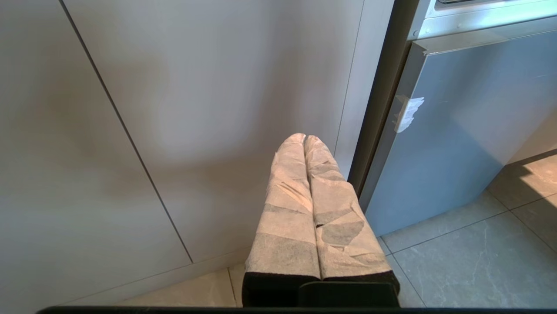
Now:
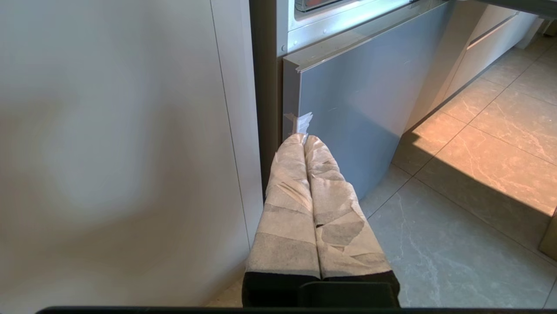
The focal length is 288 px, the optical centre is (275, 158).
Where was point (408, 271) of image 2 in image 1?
[475, 299]
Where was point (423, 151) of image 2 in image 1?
[531, 188]
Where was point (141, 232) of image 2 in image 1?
[251, 162]
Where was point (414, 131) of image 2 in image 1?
[526, 165]
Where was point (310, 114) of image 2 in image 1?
[421, 99]
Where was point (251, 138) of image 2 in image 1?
[359, 111]
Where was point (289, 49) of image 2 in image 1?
[420, 35]
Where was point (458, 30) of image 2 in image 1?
out of view
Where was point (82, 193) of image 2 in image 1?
[228, 112]
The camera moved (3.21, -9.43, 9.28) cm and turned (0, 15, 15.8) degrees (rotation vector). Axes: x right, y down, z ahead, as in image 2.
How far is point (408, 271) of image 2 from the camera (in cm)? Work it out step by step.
In image 1: (475, 299)
Lens distortion: small
Corrected for the turn = (475, 299) rotated by (0, -15, -15.8) degrees = (404, 237)
Shift in y = 237 - 271 = -34 px
Pixels from centre = 237 - 158 = 79 px
Depth = (focal length * move down - pixels from centre * move ahead) / shift = (288 * (-9.43) - 79 * 9.28) / (-34) = (-2715.84 - 733.12) / (-34) = -3448.96 / (-34) = 101.4 cm
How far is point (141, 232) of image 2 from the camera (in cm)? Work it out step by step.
In image 1: (251, 162)
Lens distortion: small
Corrected for the turn = (251, 162) rotated by (0, -15, -15.8) degrees = (175, 180)
Shift in y = 180 - 232 = -52 px
Pixels from centre = 180 - 158 = 22 px
Depth = (focal length * move down - pixels from centre * move ahead) / shift = (288 * (-9.43) - 22 * 9.28) / (-52) = (-2715.84 - 204.16) / (-52) = -2920 / (-52) = 56.2 cm
